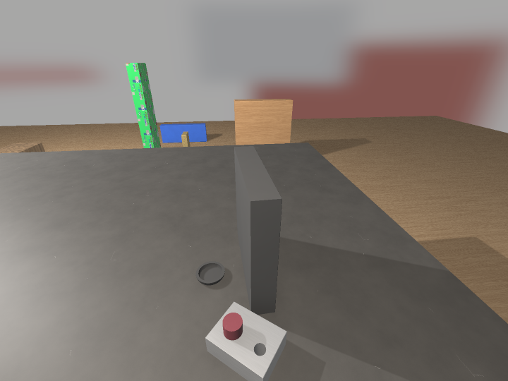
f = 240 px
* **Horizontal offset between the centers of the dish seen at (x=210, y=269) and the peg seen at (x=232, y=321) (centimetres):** 13
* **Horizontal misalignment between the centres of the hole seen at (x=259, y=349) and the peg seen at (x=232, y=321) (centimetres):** 4
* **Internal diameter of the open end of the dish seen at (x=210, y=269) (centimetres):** 4
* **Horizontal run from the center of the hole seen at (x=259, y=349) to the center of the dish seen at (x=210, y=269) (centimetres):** 17
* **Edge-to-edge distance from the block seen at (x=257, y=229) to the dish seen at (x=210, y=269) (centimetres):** 4
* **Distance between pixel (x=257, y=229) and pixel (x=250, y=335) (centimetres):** 14
